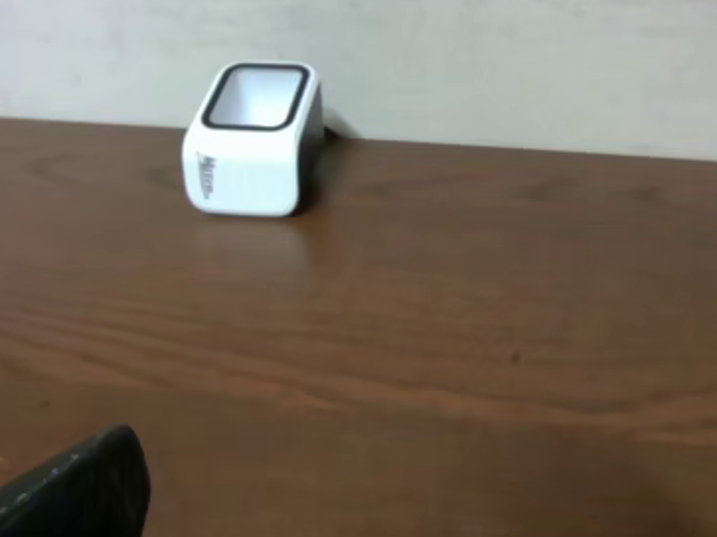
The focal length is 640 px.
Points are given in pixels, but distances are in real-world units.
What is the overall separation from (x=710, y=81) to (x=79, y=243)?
1.758ft

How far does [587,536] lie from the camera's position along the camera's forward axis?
0.870 ft

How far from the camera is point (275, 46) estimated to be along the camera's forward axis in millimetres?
614

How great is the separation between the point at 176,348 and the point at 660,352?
0.280m

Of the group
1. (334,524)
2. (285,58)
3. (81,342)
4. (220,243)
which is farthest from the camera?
(285,58)

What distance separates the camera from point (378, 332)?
15.26 inches

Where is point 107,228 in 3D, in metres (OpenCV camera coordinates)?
(-0.187, -0.031, 0.515)

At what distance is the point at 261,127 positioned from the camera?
49.4 cm

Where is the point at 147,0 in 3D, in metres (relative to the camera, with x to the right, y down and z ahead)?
(-0.195, -0.251, 0.621)

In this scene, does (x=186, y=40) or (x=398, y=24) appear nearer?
(x=398, y=24)

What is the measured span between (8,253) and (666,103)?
1.797 feet

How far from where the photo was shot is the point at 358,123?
63.4cm

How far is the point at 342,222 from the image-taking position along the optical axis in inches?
19.86

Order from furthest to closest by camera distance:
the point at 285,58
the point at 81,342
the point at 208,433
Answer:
1. the point at 285,58
2. the point at 81,342
3. the point at 208,433

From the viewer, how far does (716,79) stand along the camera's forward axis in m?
0.526

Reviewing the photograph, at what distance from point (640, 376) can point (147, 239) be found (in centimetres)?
35.7

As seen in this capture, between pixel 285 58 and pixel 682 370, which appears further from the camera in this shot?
pixel 285 58

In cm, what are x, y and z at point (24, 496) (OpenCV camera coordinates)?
(-3.8, 2.6, 8.2)

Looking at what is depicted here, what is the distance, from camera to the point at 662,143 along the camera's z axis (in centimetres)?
56.8

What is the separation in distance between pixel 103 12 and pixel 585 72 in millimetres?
459

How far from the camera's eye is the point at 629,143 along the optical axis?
0.576m

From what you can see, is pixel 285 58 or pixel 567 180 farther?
pixel 285 58

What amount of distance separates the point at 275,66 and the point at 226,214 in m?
0.133
